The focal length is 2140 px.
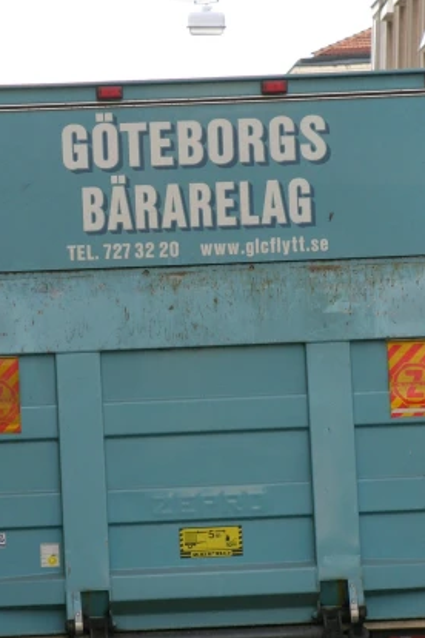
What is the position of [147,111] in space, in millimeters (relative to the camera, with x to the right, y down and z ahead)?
(-304, -962, 9990)

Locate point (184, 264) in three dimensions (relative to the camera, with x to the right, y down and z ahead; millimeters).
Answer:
(-131, -251, 9869)

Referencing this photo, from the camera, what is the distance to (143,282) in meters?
9.82

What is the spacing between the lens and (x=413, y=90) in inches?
396

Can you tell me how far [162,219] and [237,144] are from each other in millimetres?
509

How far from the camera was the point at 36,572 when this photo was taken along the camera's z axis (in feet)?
31.3

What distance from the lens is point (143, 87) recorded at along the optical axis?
10042 mm

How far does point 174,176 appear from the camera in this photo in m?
9.93

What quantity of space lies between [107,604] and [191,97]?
7.85 feet

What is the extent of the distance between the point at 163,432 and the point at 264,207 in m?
1.16

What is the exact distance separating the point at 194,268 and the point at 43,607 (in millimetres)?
1698

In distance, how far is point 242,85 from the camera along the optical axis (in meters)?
10.1

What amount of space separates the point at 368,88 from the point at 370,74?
0.08 meters

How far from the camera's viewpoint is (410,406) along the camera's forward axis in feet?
32.0

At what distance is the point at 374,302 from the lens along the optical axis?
9.84 m

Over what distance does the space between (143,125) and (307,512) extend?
6.38 ft

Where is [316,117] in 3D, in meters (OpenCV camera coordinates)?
(0.48, -0.93, 10.01)

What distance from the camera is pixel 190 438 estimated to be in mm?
9712
